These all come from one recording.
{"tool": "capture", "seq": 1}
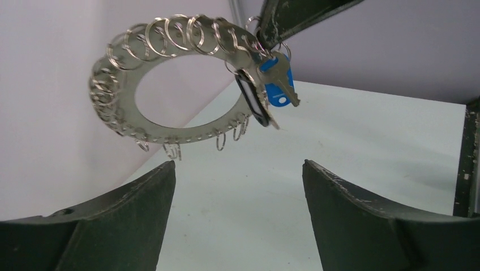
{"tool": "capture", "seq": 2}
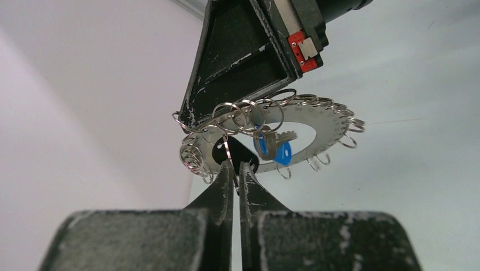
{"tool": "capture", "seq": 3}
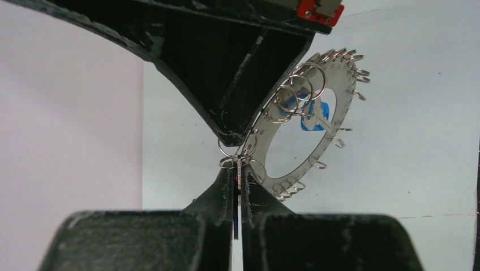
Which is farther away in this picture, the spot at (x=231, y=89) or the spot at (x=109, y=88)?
The spot at (x=109, y=88)
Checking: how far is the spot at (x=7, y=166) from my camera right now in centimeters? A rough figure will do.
50 cm
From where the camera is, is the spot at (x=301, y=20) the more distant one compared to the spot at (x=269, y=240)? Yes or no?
Yes
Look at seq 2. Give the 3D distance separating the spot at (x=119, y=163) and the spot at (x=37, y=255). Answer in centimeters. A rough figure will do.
25 cm
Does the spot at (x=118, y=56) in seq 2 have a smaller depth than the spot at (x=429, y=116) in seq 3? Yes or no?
No
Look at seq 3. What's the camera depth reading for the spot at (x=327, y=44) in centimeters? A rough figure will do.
34 cm
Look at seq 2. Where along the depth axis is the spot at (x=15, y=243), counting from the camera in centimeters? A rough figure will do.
49 cm
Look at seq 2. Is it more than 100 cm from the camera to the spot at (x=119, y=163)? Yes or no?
No
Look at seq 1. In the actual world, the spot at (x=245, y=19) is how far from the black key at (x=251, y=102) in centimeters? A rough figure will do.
79 cm
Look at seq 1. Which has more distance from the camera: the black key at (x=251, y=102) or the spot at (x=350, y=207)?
The black key at (x=251, y=102)
